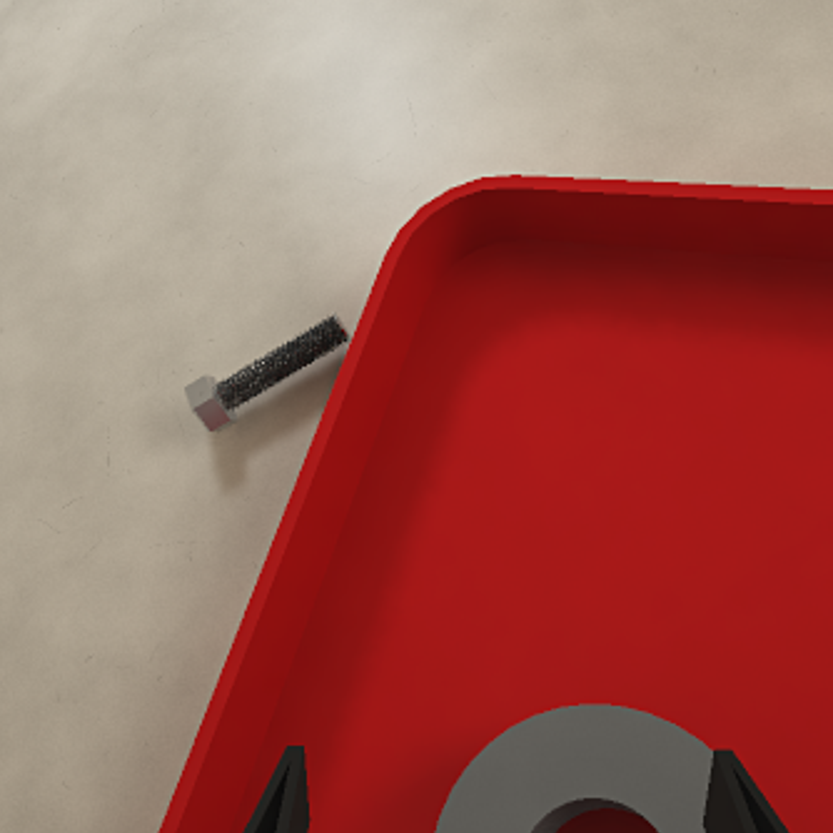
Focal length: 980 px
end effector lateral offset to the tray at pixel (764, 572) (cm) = right 6.5
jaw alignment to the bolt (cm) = left 6.4 / up 0.9
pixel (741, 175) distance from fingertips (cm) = 19.8
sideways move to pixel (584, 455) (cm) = right 2.7
